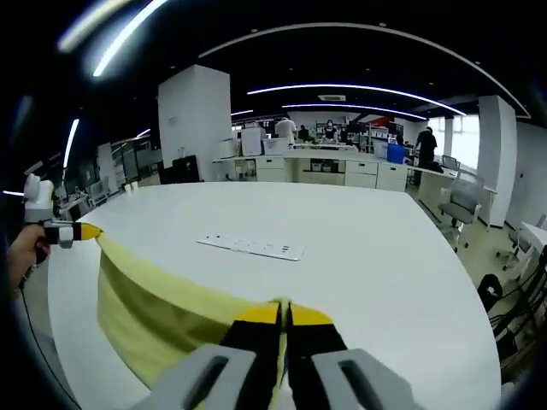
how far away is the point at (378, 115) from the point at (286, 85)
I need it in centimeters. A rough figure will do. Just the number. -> 326
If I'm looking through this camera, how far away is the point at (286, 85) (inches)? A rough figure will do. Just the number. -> 146
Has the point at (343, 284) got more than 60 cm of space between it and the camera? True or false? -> false
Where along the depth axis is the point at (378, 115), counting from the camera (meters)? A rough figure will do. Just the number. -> 4.67
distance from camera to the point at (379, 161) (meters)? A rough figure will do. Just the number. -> 1.90
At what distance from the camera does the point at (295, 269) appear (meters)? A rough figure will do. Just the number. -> 0.36
